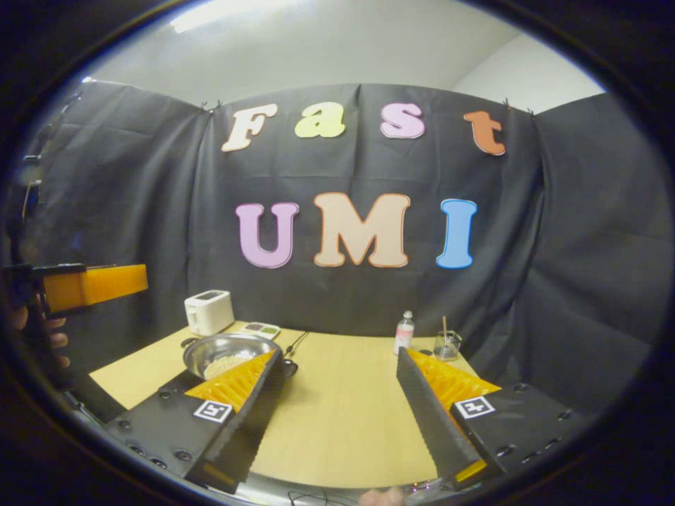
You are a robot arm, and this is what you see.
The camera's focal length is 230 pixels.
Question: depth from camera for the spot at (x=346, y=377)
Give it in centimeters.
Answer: 57.8

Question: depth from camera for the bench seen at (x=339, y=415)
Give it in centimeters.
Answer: 39.7

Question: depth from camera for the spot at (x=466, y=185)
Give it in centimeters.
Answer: 77.2

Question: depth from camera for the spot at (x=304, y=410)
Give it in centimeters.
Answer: 41.0

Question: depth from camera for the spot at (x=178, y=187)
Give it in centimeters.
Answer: 80.5

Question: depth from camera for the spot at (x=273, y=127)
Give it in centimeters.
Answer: 82.2

